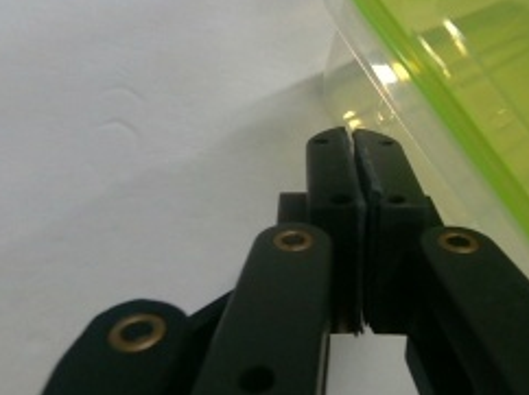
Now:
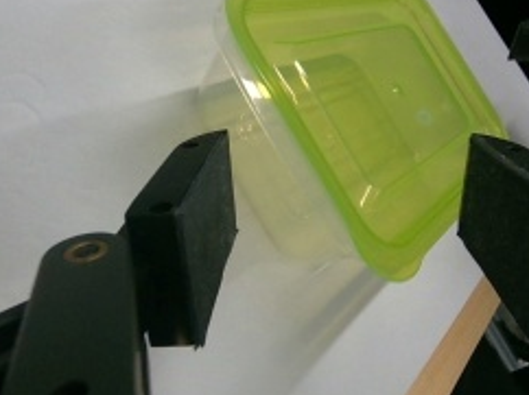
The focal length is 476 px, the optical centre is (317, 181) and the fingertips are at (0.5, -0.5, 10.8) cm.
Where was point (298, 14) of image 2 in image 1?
out of view
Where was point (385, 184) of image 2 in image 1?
out of view
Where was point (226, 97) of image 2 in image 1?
[356, 80]
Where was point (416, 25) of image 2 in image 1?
out of view
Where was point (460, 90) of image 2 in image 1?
out of view
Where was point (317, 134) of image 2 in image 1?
[479, 113]
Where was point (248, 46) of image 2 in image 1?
[372, 9]
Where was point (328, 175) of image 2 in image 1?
[496, 169]
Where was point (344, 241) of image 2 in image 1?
out of view
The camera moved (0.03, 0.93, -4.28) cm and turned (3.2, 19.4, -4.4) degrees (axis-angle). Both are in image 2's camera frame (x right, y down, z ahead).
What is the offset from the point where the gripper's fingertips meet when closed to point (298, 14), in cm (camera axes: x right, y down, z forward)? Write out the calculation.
Match in image 1: out of view, so can't triangulate
Depth: about 18.2 cm
Right of the camera = (x - centre x) * depth / focal length = (298 - 317) * 18.2 / 476 = -0.7 cm
Down from the camera = (y - centre y) * depth / focal length = (14 - 181) * 18.2 / 476 = -6.4 cm
From the fingertips = (right, down, depth) - fingertips = (-0.7, -6.4, 18.2) - (0.5, -0.5, 10.8) = (-1.2, -5.9, 7.4) cm
If I closed now, would that point be between the fingertips? no
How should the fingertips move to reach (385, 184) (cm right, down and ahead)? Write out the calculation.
Match in image 1: out of view, so can't triangulate
Depth: about 17.1 cm
Right of the camera = (x - centre x) * depth / focal length = (385 - 317) * 17.1 / 476 = 2.4 cm
Down from the camera = (y - centre y) * depth / focal length = (184 - 181) * 17.1 / 476 = 0.1 cm
From the fingertips = (right, down, depth) - fingertips = (2.4, 0.1, 17.1) - (0.5, -0.5, 10.8) = (1.9, 0.6, 6.3) cm
If I closed now, would that point be between the fingertips? no
